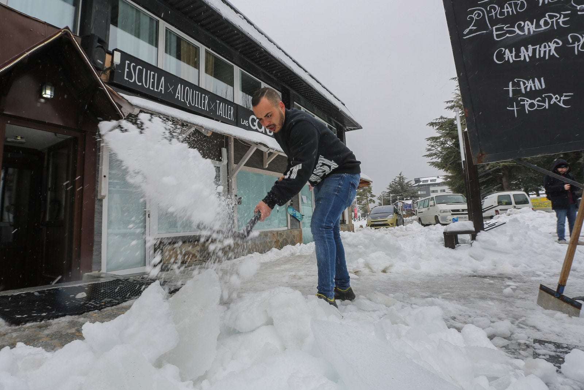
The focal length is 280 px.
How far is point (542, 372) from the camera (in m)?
1.242
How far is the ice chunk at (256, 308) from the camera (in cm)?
159.1
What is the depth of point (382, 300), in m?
2.326
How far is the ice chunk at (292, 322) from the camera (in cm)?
147.8
